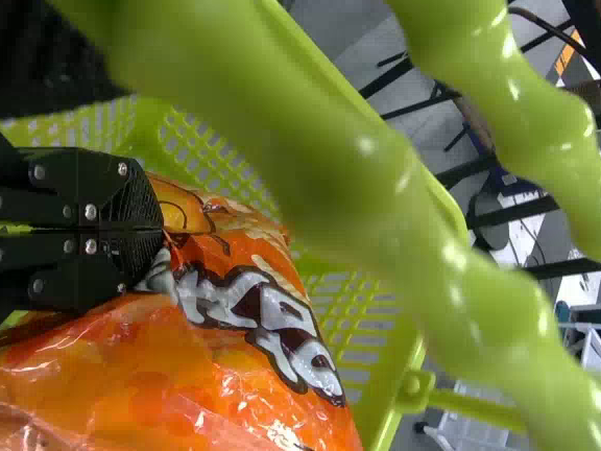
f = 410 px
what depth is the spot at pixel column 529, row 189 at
approx. 2.2 meters
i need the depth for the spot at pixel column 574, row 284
approx. 2.6 meters
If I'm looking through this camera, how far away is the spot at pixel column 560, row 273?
approx. 1.6 meters
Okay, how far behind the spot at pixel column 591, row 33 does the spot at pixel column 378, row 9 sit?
approx. 1.1 meters
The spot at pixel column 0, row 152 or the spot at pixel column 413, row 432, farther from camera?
the spot at pixel column 413, row 432
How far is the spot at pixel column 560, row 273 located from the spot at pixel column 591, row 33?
approx. 1.1 meters
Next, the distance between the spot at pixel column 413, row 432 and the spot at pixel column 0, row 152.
approx. 1.6 meters
